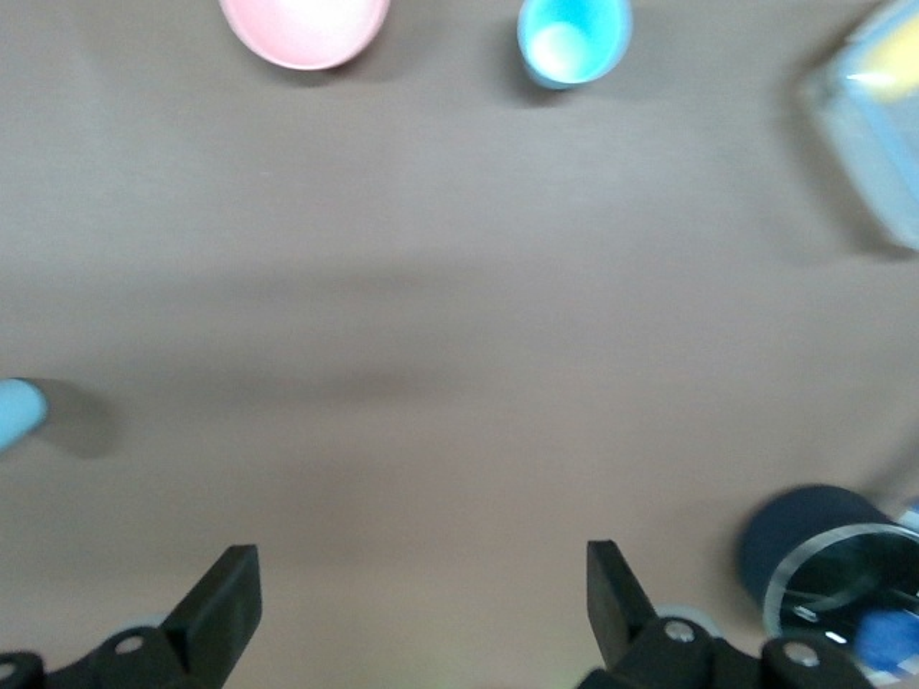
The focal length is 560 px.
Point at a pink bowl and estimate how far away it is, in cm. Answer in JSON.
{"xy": [303, 25], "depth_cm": 47.4}
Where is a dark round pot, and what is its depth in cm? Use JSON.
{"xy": [817, 560], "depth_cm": 55.2}
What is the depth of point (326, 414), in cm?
57.8
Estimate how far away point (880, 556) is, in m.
0.537
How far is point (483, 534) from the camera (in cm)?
60.6
